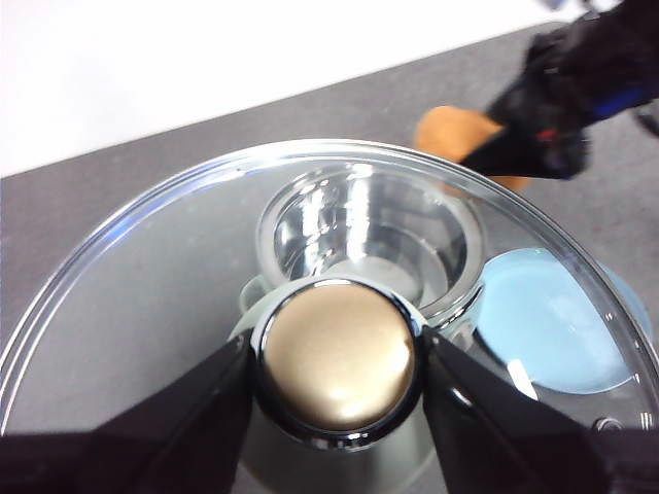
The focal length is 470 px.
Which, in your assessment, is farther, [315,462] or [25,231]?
[25,231]

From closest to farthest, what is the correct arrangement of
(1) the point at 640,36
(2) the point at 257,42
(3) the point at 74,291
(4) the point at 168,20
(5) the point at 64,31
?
1. (3) the point at 74,291
2. (1) the point at 640,36
3. (5) the point at 64,31
4. (4) the point at 168,20
5. (2) the point at 257,42

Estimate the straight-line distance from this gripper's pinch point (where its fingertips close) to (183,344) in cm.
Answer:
46.4

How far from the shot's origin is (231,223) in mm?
599

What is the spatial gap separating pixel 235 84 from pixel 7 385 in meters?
0.780

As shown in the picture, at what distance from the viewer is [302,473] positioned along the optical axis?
4.64 inches

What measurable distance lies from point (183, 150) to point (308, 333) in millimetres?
766

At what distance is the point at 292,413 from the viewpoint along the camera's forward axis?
10.4 centimetres

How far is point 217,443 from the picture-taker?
9.6 centimetres

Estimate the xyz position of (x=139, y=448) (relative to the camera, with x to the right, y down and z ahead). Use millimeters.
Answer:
(-28, 29, 68)

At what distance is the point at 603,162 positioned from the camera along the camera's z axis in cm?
75.9

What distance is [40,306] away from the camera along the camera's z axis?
0.166 metres

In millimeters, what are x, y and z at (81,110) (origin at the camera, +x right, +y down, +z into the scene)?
(-409, -220, 754)

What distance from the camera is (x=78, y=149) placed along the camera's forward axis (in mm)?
794

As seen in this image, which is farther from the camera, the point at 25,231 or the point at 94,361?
the point at 25,231

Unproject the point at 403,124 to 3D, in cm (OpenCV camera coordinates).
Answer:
(11.8, -22.2, 83.8)

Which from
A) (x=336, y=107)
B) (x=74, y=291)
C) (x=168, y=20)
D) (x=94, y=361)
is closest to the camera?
(x=74, y=291)

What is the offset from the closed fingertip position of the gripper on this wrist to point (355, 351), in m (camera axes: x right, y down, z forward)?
(0.004, -0.003, -0.024)

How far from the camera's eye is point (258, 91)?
88.3 centimetres

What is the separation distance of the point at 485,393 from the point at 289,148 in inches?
5.74

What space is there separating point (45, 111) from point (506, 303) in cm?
73.1

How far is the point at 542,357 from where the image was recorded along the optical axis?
20.86 inches

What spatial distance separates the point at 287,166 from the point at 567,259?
0.413 feet

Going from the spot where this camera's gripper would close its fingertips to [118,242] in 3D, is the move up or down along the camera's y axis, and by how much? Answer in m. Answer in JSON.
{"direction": "up", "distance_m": 0.029}

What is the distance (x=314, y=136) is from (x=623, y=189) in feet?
1.633

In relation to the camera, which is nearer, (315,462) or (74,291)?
(315,462)

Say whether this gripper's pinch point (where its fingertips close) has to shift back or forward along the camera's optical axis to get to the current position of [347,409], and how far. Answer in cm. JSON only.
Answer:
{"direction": "back", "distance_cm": 3.0}
